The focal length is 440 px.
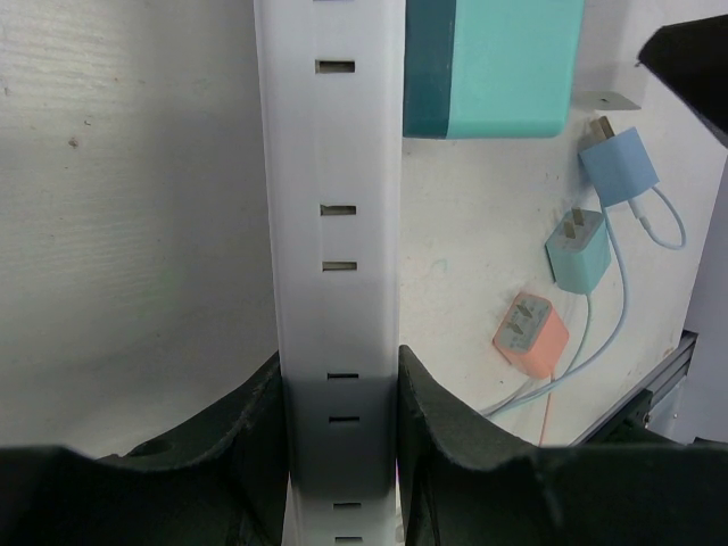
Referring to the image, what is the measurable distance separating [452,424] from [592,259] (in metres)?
0.251

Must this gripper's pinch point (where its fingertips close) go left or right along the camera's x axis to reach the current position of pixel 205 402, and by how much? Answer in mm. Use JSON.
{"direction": "left", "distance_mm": 53}

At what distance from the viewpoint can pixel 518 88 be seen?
114 millimetres

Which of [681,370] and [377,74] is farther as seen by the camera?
[681,370]

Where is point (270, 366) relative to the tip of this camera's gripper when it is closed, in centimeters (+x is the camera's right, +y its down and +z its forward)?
(-1.9, 0.0, -2.9)

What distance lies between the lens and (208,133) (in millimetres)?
140

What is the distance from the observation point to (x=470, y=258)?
24.9cm

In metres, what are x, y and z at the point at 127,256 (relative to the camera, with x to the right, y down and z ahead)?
(-0.074, -0.006, 0.134)

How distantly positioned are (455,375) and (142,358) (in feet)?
0.589

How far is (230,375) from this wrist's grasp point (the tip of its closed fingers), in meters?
0.051

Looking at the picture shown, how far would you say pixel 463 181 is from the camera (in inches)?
8.99

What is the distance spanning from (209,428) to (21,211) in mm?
83

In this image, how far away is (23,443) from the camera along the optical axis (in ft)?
0.420

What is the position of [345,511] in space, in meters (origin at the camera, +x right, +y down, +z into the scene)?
(-0.007, 0.065, 0.121)

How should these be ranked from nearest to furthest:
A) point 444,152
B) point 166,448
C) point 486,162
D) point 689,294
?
point 166,448
point 444,152
point 486,162
point 689,294

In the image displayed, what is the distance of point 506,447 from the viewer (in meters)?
0.069

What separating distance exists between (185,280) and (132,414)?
0.048m

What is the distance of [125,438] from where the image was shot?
0.147 m

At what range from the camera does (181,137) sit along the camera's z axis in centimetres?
13.5

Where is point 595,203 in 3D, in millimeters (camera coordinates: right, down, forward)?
(172, -56, 338)

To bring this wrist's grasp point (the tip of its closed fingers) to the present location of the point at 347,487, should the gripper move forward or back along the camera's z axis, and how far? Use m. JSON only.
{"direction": "back", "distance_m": 0.029}

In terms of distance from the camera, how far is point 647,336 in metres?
0.526

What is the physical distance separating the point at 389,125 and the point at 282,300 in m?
0.046

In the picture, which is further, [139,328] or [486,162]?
[486,162]

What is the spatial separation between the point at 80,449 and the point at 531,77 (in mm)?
172

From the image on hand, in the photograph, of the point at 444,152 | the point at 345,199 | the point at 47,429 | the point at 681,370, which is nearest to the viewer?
the point at 345,199

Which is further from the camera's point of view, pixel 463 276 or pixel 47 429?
pixel 463 276
